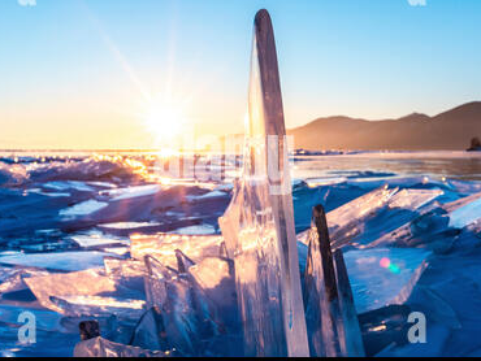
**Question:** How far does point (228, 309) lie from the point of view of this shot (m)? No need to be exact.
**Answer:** ~1.9 m

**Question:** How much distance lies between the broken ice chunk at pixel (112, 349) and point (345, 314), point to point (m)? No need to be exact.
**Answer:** ~0.6 m

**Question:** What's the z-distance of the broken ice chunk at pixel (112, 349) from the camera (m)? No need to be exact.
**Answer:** ~1.4 m

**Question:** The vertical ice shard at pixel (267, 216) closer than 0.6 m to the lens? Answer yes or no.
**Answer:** No

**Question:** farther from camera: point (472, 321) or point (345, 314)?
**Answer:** Point (472, 321)

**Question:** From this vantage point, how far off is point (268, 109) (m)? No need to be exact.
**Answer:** ~1.3 m

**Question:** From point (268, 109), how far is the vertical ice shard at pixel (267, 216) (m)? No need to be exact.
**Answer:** ~0.3 m

